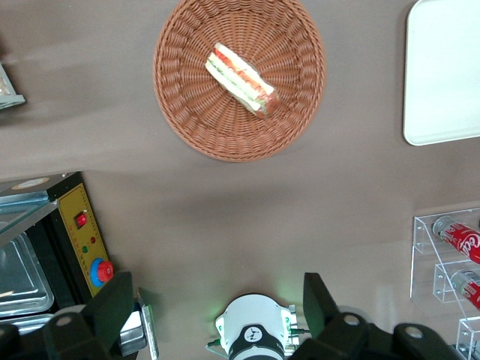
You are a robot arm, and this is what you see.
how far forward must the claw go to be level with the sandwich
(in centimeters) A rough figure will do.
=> 32 cm.
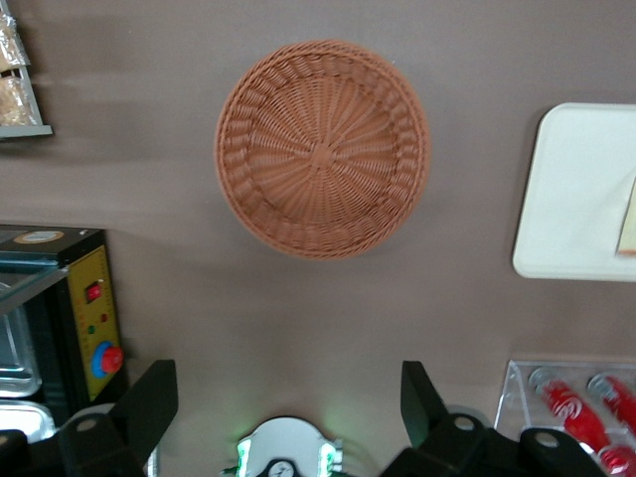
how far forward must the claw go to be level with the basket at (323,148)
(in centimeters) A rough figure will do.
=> 42 cm.
